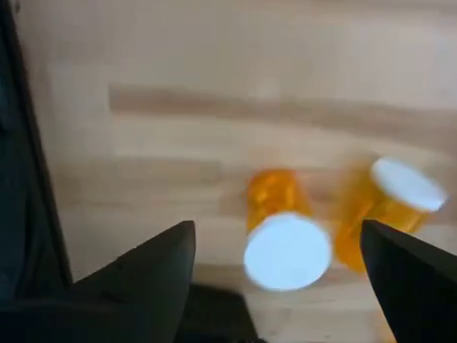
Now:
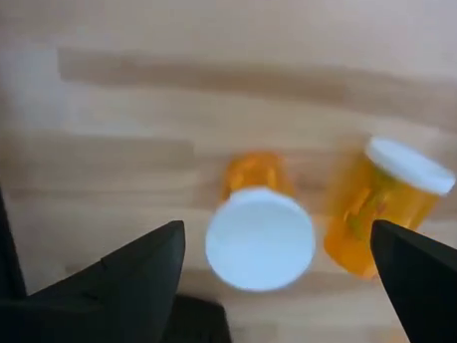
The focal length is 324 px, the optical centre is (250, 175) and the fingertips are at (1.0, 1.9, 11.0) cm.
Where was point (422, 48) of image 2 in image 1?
[422, 85]
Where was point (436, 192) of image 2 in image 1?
[427, 210]
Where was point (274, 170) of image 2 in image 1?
[291, 187]
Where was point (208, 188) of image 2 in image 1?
[234, 200]
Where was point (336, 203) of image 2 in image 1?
[343, 212]
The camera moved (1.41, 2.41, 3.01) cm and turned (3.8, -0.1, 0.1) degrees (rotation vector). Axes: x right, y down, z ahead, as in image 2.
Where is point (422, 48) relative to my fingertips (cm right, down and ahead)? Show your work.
Same point in image 1: (422, 85)
Lens distortion: small
Without the rotation = (422, 85) rotated by (-3.8, 0.1, -0.1) degrees = (420, 107)
Shift in y = 107 - 48 = 59 px
Pixels from centre = 107 - 175 = -68 px
Depth = (focal length * move down - pixels from centre * move ahead) / shift = (324 * 2.41 - (-68) * 3.01) / 59 = (780.84 - (-204.68)) / 59 = 985.52 / 59 = 16.7 cm
Right of the camera = (x - centre x) * depth / focal length = (422 - 250) * 16.7 / 324 = 8.9 cm
Down from the camera = (y - centre y) * depth / focal length = (48 - 175) * 16.7 / 324 = -6.5 cm
From the fingertips = (right, down, depth) - fingertips = (8.9, -6.5, 16.7) - (1.0, 1.9, 11.0) = (7.9, -8.4, 5.7) cm
Between the fingers? no
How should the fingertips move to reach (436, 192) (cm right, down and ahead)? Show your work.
Same point in image 1: (427, 210)
Lens distortion: small
Without the rotation = (427, 210) rotated by (-3.8, 0.1, -0.1) degrees = (429, 232)
Shift in y = 232 - 192 = 40 px
Pixels from centre = 232 - 175 = 57 px
Depth = (focal length * move down - pixels from centre * move ahead) / shift = (324 * 2.41 - 57 * 3.01) / 40 = (780.84 - 171.57) / 40 = 609.27 / 40 = 15.2 cm
Right of the camera = (x - centre x) * depth / focal length = (436 - 250) * 15.2 / 324 = 8.7 cm
Down from the camera = (y - centre y) * depth / focal length = (192 - 175) * 15.2 / 324 = 0.8 cm
From the fingertips = (right, down, depth) - fingertips = (8.7, 0.8, 15.2) - (1.0, 1.9, 11.0) = (7.7, -1.1, 4.2) cm
Between the fingers? no
